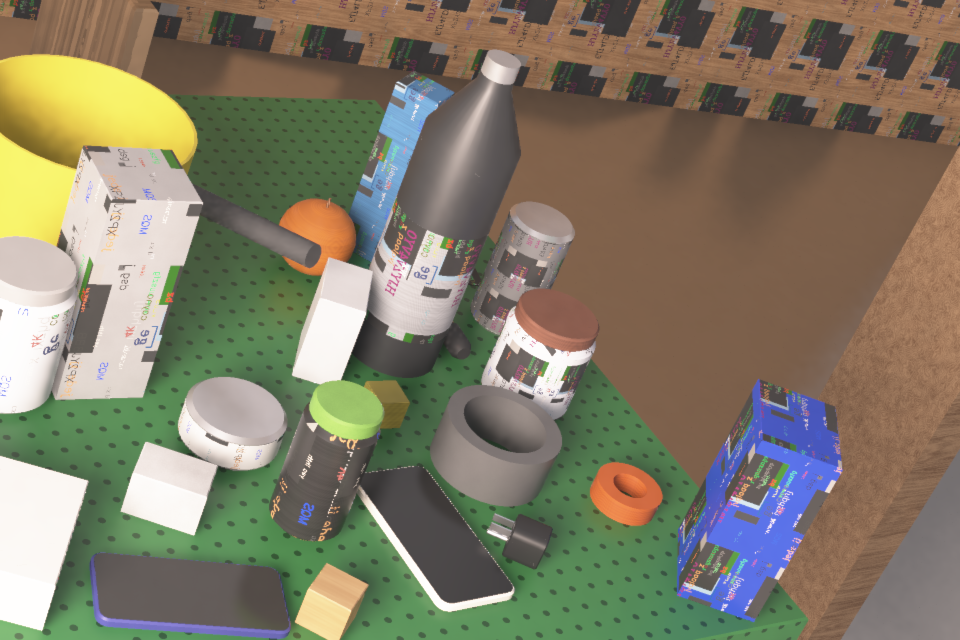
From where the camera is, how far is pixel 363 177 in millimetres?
1787

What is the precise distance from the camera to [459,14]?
4.207 metres

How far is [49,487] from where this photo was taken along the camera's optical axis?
1.337 metres

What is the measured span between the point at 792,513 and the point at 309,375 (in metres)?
0.435

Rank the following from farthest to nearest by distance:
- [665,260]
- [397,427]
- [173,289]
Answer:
1. [665,260]
2. [397,427]
3. [173,289]

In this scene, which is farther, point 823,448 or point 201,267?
point 201,267

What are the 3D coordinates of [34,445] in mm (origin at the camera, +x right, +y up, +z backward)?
(-346, -97, -1436)

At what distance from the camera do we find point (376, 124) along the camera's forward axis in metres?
2.062

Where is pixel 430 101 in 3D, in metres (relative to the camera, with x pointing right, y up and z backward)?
(-0.046, 0.204, -1.726)

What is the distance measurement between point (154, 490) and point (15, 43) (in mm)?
2538

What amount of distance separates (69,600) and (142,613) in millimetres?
52

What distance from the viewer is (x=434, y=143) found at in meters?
1.564

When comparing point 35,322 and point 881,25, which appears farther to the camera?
point 881,25

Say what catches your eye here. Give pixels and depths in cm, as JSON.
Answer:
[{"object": "bottle", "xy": [440, 222], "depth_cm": 158.9}, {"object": "box", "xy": [392, 157], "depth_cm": 176.6}]

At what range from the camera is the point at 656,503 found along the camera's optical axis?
5.329ft

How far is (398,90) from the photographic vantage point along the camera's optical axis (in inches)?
68.28

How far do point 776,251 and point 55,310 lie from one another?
2922 millimetres

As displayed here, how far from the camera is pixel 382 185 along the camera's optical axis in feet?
5.847
